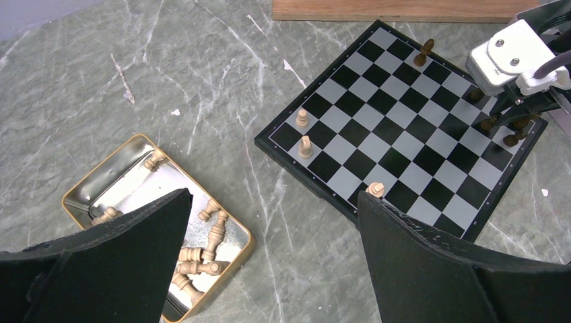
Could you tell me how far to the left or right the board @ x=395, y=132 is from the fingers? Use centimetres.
Best guess: 15.0 centimetres to the right.

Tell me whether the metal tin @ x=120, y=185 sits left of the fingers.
yes

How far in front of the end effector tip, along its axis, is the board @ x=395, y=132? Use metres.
0.193 metres ahead.

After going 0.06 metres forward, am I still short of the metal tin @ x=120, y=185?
yes

